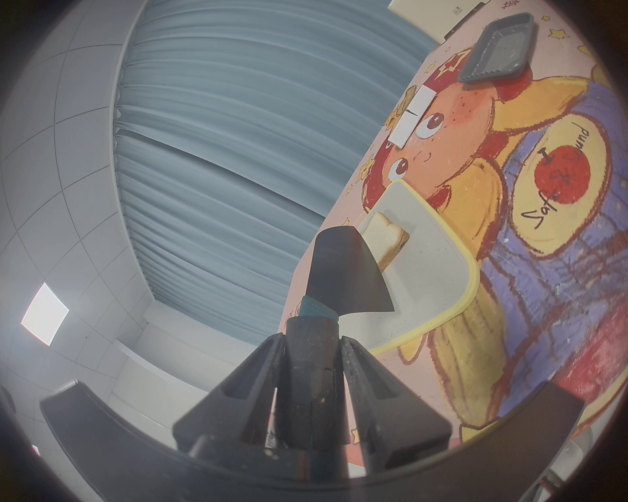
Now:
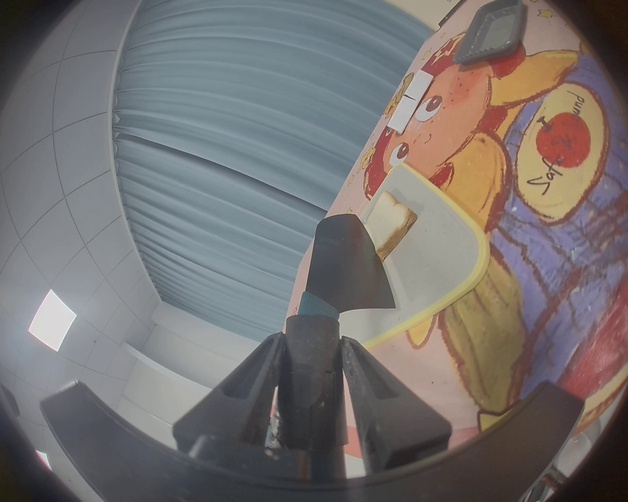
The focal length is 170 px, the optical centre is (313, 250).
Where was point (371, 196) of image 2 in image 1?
[369, 209]
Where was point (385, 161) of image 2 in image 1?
[384, 174]
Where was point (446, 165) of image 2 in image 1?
[444, 187]
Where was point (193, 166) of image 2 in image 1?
[192, 166]
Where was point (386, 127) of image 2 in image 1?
[386, 140]
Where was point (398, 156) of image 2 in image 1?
[397, 171]
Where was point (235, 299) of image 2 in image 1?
[229, 300]
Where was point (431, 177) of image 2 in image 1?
[428, 198]
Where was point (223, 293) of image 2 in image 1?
[217, 294]
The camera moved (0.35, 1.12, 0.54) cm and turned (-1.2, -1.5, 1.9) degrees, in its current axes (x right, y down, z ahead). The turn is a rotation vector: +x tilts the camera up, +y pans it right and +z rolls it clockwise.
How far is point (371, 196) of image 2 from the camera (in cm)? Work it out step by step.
Match in image 1: (369, 209)
Lens distortion: small
Without the rotation = (369, 209) rotated by (1.2, 1.5, -1.9) degrees = (373, 203)
Shift in y = 203 - 196 = 7 px, too small to triangulate
Depth ~ 26.6 cm
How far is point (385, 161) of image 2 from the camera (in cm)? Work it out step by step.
Match in image 1: (384, 174)
Lens distortion: too large to triangulate
Depth ~ 26.1 cm
